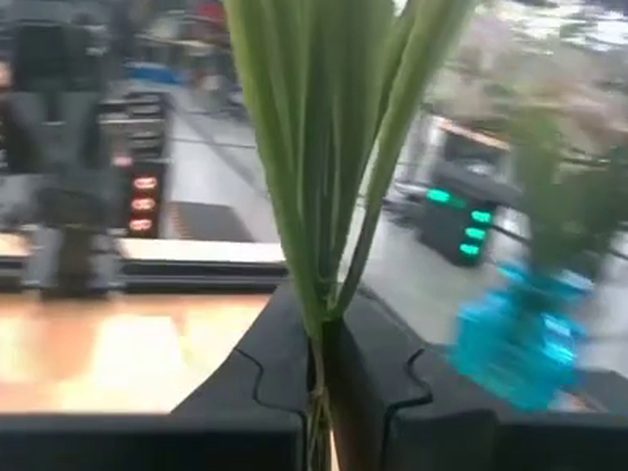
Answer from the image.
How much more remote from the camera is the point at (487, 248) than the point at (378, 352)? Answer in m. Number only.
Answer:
3.669
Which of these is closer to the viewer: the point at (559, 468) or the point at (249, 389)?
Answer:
point at (559, 468)
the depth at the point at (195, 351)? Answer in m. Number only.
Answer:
0.627
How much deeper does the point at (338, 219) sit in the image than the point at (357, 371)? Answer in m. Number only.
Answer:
0.020
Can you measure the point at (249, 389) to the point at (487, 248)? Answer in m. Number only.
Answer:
3.875
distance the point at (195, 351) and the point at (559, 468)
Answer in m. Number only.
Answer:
0.627
